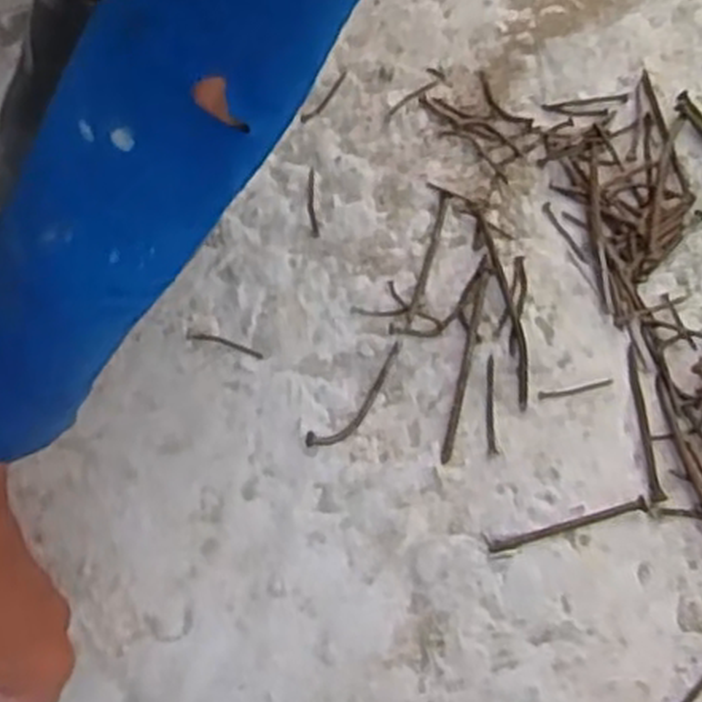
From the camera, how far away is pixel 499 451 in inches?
17.99

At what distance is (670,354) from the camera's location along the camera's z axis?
1.545 feet

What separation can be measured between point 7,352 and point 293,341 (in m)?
0.167

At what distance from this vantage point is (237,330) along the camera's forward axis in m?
0.459

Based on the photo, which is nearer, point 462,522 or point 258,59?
point 258,59

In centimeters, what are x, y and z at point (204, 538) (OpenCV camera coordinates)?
(-6.6, 8.3, 44.0)

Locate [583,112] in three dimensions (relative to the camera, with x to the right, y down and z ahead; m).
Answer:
(0.124, -0.128, 0.496)

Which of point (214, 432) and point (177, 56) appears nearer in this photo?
point (177, 56)

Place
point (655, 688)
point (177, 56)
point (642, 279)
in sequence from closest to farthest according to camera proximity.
point (177, 56) → point (655, 688) → point (642, 279)

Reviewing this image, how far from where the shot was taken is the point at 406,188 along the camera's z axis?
486 mm

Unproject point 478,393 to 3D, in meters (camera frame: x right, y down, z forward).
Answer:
(0.061, 0.019, 0.461)

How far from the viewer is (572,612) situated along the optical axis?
1.438 feet

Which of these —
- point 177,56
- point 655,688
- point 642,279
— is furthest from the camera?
point 642,279

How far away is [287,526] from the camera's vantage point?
1.449ft

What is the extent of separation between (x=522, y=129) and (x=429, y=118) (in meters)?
0.050

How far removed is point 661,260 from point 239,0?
0.929 feet

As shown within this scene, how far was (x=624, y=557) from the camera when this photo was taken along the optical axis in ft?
1.466

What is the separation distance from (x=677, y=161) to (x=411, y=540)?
0.784 ft

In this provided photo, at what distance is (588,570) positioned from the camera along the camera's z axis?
442 millimetres

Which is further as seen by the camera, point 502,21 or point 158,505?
point 502,21

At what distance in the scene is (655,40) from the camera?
1.678ft

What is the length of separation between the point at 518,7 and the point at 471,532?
282 mm

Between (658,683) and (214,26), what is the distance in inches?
13.27
